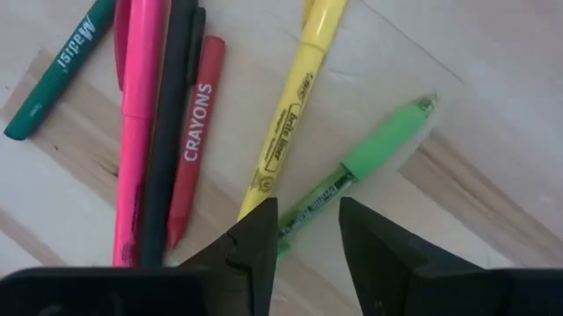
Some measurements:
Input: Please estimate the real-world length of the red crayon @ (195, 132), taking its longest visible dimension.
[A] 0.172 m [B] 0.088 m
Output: [B] 0.088 m
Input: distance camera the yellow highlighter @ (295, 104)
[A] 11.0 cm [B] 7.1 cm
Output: [A] 11.0 cm
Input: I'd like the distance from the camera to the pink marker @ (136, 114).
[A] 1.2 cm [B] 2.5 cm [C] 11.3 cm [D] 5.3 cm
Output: [C] 11.3 cm
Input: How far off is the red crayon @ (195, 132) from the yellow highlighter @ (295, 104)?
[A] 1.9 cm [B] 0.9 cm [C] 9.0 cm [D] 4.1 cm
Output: [D] 4.1 cm
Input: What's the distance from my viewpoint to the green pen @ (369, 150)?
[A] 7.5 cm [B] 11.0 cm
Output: [B] 11.0 cm
